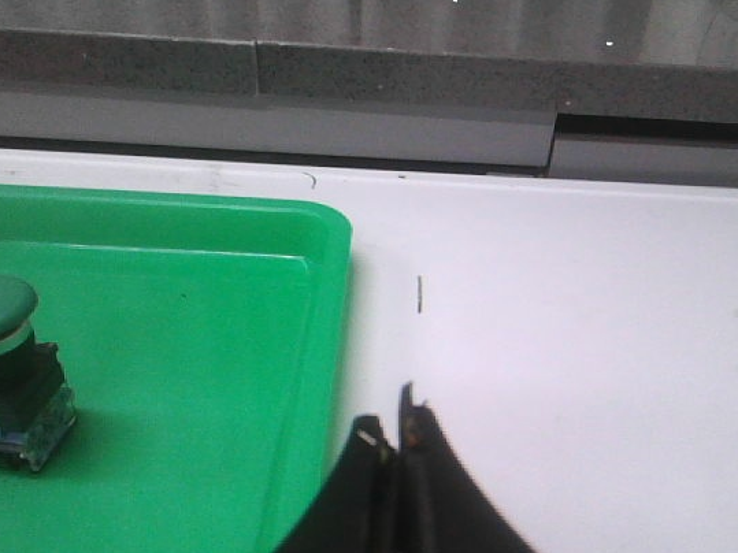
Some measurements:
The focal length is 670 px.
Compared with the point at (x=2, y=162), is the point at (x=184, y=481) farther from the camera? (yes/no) no
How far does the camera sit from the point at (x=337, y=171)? ~529 mm
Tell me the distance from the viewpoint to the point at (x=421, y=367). ~345 mm
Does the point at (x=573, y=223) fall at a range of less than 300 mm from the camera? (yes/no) no
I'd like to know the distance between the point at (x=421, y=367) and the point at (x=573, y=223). ~191 mm
